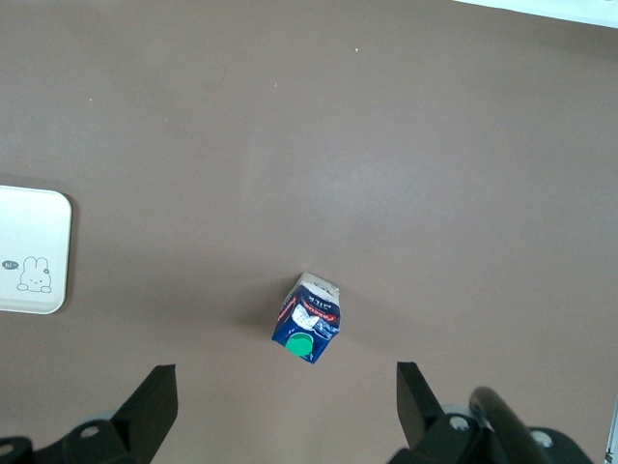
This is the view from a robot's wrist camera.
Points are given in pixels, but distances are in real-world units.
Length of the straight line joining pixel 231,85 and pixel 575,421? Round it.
I get 90 cm.

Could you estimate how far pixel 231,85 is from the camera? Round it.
It's roughly 65 cm from the lens.

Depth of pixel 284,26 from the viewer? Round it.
About 65 cm from the camera.

